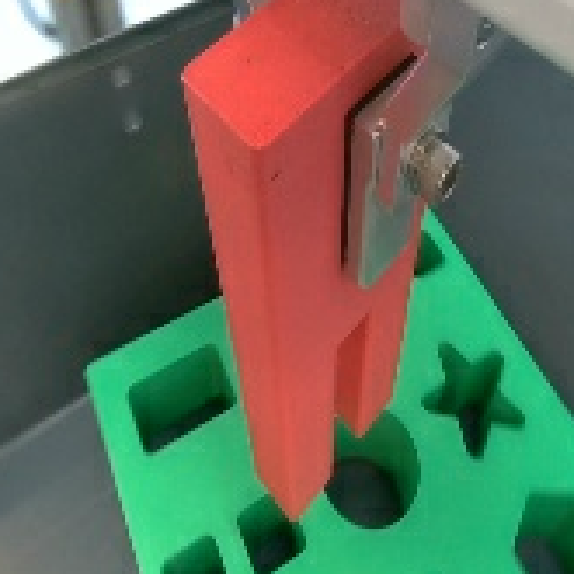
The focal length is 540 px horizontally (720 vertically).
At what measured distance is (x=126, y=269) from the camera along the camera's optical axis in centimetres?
33.8

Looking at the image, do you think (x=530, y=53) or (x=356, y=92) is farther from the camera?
(x=530, y=53)

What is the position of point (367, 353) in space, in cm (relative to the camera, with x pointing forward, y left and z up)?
(19.7, -2.9, -1.8)

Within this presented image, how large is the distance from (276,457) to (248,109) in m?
0.11

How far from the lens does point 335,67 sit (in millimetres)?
116

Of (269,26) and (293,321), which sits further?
(293,321)

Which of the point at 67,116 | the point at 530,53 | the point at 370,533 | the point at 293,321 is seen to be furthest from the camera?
the point at 530,53

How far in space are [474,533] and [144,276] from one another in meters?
0.22

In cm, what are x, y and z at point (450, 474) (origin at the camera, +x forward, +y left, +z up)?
(27.7, -8.5, -7.3)

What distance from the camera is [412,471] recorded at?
0.29 meters

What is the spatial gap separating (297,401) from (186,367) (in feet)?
0.51

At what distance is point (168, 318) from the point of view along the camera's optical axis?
0.37m

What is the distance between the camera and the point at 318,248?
139mm

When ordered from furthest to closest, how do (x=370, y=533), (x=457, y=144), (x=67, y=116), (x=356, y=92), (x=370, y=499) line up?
1. (x=457, y=144)
2. (x=370, y=499)
3. (x=67, y=116)
4. (x=370, y=533)
5. (x=356, y=92)

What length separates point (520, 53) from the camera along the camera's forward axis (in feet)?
1.22

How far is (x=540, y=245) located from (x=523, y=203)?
0.03 metres

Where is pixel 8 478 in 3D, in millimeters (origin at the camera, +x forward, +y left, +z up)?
(324, 165, -86)

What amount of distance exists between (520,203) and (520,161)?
2.2 cm

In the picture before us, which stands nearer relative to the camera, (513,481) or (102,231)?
(513,481)

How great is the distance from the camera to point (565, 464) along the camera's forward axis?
0.28 metres

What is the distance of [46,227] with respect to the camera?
0.30 meters

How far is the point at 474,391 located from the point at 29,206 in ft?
0.88

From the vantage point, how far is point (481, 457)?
28.3 cm
